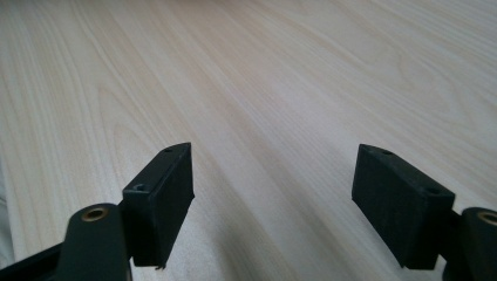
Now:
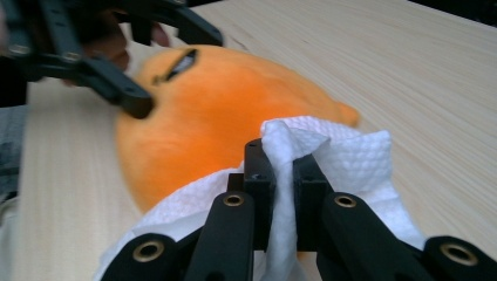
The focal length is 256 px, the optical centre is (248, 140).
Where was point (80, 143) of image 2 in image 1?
[45, 42]
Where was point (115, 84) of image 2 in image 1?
moved
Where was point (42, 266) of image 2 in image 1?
[29, 144]
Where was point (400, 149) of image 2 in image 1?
[385, 11]
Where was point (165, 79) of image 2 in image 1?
out of view
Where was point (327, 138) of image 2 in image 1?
out of view
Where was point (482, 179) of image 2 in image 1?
[467, 28]
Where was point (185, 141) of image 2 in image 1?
out of view
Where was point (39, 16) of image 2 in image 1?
out of view
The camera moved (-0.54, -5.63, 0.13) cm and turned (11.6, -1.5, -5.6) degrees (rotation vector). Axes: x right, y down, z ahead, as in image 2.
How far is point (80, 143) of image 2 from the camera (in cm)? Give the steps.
Match in image 1: (45, 42)
Lens distortion: small
Without the rotation = (45, 42) rotated by (-11.6, 1.5, 5.6) degrees = (74, 82)
Shift in y = 82 - 143 = -61 px
Pixels from centre = 82 - 140 = -58 px
Depth = (focal length × move down - pixels from centre × move ahead) / shift = (256 × (-5.63) - (-58) × 0.13) / (-61) = (-1441.28 - (-7.54)) / (-61) = -1433.74 / (-61) = 23.5 cm
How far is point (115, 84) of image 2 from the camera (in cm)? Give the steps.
Match in image 1: it moved, so can't triangulate
Estimated depth ≈ 12.5 cm
